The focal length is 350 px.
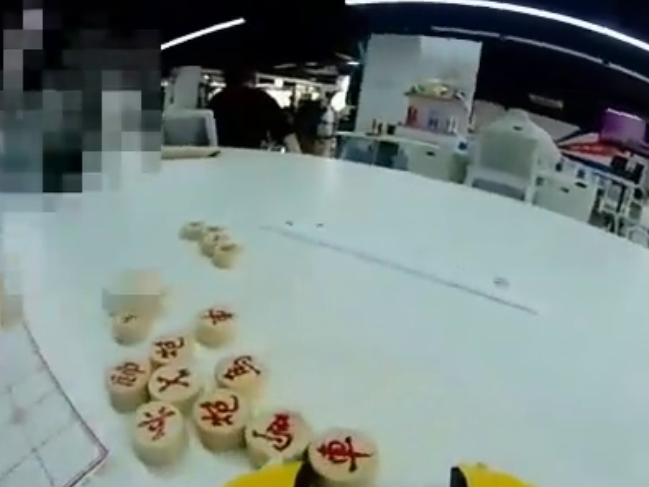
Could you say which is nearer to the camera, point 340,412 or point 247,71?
point 340,412

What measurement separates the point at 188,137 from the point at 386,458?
1.713 m

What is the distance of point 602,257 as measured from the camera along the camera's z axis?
16.29 inches

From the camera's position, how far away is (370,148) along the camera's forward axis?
12.484 ft

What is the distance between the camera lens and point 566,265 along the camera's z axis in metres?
0.356

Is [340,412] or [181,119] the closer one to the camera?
[340,412]

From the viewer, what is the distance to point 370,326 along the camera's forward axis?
21.4 cm

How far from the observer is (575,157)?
391.4 centimetres

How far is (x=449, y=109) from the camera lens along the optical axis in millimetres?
3449

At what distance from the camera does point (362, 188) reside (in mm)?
619

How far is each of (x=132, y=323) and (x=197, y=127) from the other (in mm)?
1535

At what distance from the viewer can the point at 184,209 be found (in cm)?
44.9

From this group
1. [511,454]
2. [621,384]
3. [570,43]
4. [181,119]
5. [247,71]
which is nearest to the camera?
[511,454]

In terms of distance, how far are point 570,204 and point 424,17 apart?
3462mm

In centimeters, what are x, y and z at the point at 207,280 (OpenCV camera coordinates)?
(-9.2, 2.6, 26.2)

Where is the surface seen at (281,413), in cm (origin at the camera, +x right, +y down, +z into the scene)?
(-1.9, 6.8, 12.9)

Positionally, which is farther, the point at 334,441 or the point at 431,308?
the point at 431,308

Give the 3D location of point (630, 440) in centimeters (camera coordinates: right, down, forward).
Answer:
(16.5, 10.1, 11.0)

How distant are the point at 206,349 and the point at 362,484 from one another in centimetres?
11.7

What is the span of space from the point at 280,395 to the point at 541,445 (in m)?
0.131

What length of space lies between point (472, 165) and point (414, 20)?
326.2 cm

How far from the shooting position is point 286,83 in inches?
187.71

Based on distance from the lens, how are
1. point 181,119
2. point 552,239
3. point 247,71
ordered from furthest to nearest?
point 247,71, point 181,119, point 552,239
